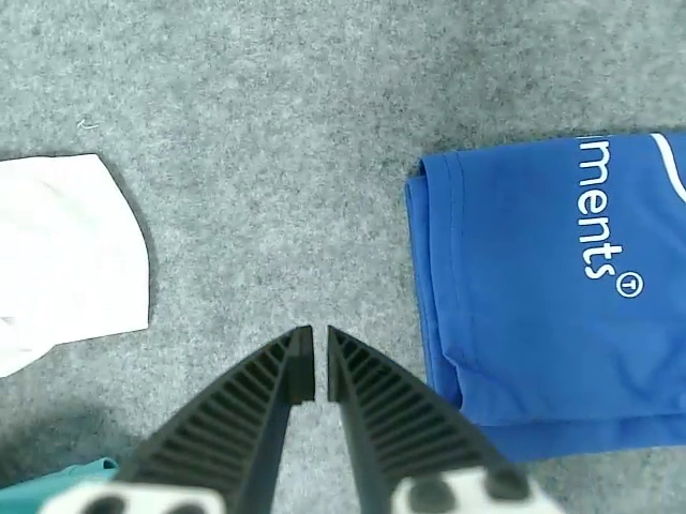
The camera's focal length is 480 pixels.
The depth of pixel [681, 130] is 0.24 metres.
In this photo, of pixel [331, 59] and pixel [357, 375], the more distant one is pixel [331, 59].
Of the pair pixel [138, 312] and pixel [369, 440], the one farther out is pixel [138, 312].
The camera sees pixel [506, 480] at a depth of 0.08 metres.
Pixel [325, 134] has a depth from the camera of 0.25 metres.
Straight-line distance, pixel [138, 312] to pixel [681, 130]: 0.29 metres.
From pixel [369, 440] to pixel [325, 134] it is 0.19 metres.
